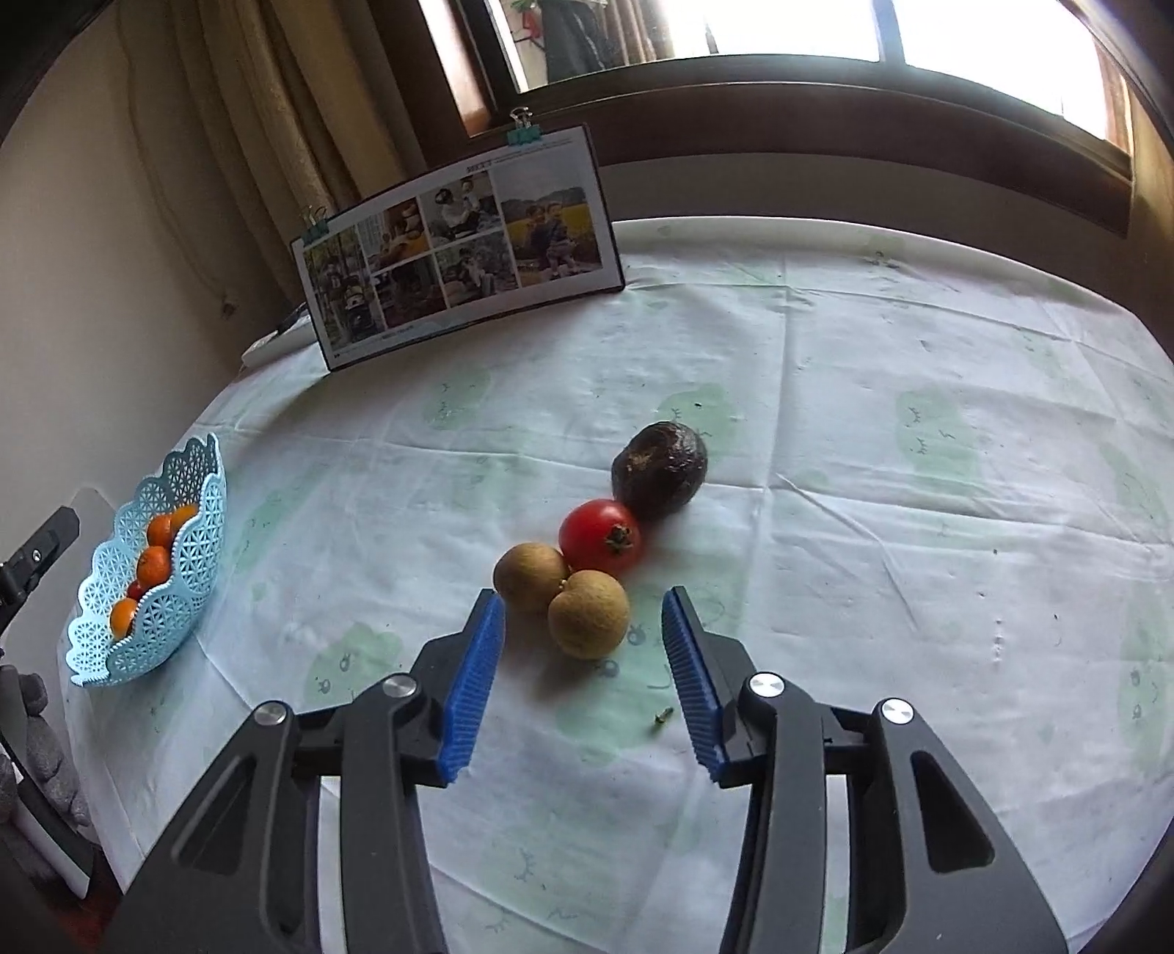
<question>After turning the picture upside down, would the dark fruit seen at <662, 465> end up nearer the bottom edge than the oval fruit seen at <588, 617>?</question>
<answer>Yes</answer>
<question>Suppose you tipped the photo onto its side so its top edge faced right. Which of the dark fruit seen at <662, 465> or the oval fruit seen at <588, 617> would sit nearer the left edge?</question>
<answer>The oval fruit</answer>
